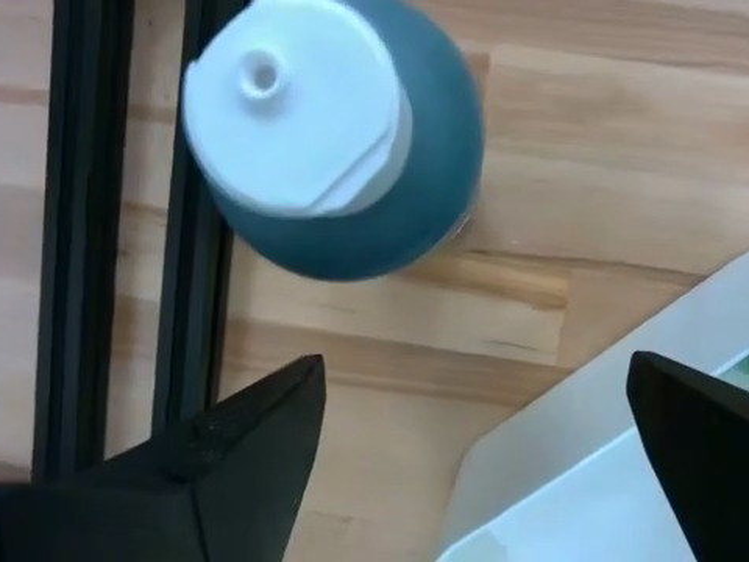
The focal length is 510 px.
If motion from the white cap at (337, 138)'s position to the black frame rail at (86, 234)'s position continued one more equal step, would it end up to the right or left of the black frame rail at (86, 234)?
Options: left | right
left
A robot ignoring depth compares the image sizes of the black frame rail at (86, 234) and the white cap at (337, 138). Would it underestimate or overestimate the true size of the white cap at (337, 138) relative to the black frame rail at (86, 234)?
Options: overestimate | underestimate
overestimate
Were the two exactly the same model, which would appear tinier in this gripper's view, the black frame rail at (86, 234) or the white cap at (337, 138)?
Options: the black frame rail | the white cap
the black frame rail
Would pushing the black frame rail at (86, 234) to the left, as seen from the camera, move it toward the white cap at (337, 138)?
Options: no | yes
no
